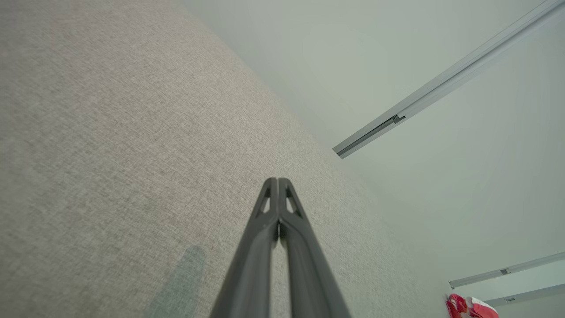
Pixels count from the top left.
Euclidean distance the spot at pixel column 351, row 274 to the spot at pixel column 178, row 148 (centimetres) ... 22.8
Euclidean distance the spot at pixel column 78, row 211 to the spot at pixel column 382, row 190 (centimetres) ... 90.6
Euclidean distance the spot at pixel column 105, row 160 to the spot at pixel column 42, row 196 (centimetres) ... 3.7
